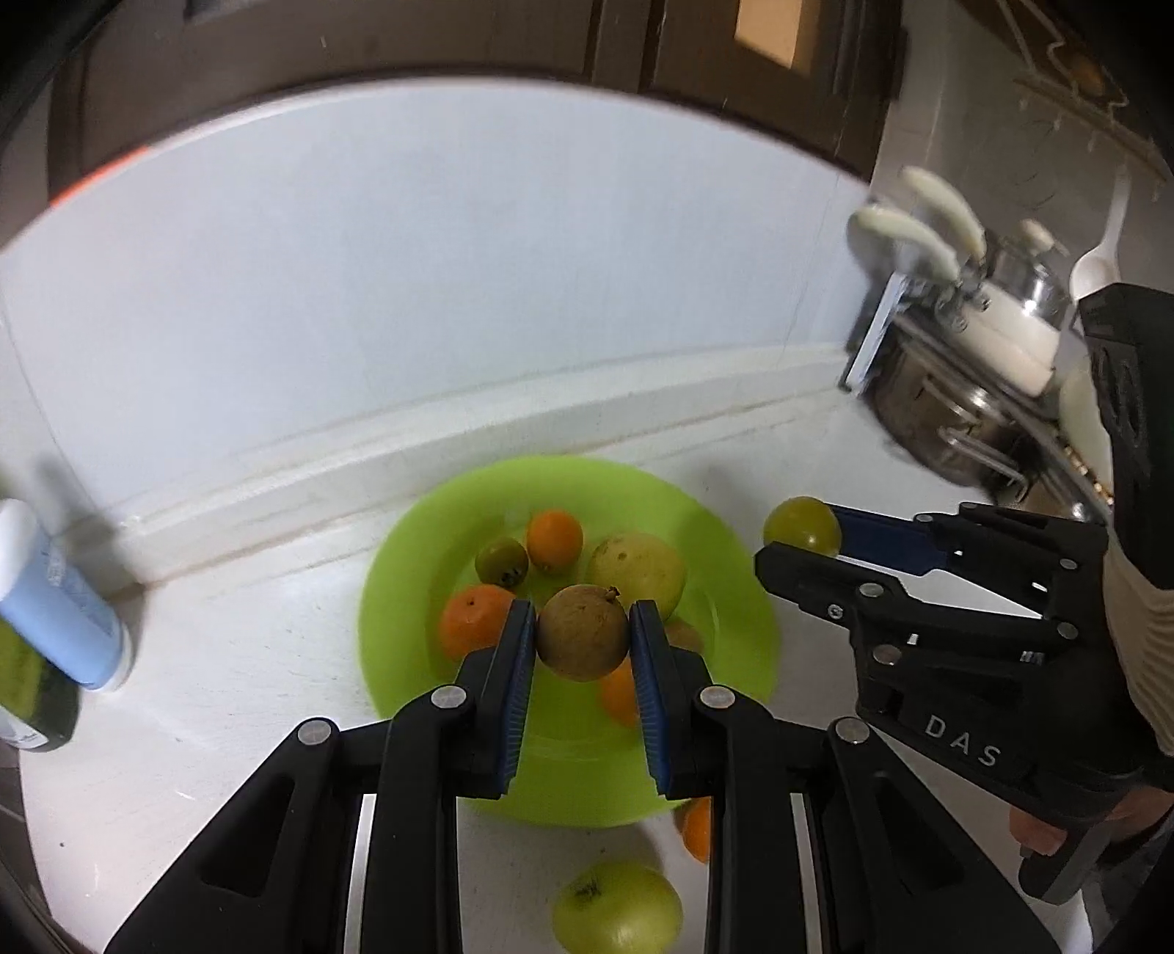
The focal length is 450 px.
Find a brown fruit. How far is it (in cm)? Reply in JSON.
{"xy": [580, 641], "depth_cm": 10.6}
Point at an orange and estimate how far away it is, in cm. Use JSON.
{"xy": [470, 624], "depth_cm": 19.1}
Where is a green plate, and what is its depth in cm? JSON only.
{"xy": [585, 770], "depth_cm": 17.5}
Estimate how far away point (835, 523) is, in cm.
14.2
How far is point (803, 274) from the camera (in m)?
0.342
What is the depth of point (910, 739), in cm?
6.3
